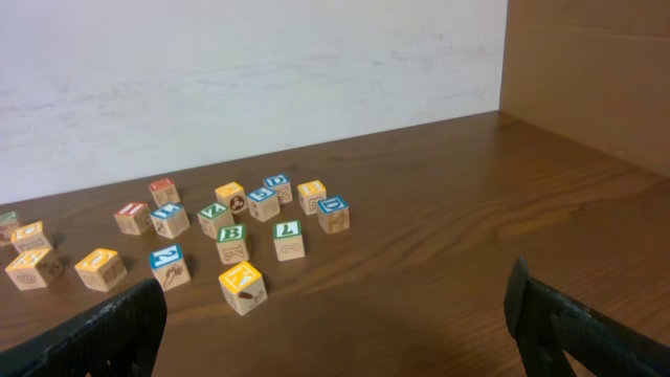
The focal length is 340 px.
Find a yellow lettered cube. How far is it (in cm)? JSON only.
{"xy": [101, 268], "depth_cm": 33.7}
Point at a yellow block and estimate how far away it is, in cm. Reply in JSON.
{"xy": [243, 273], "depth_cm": 31.0}
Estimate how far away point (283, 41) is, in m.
0.548
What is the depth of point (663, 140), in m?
0.457
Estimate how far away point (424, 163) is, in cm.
54.1
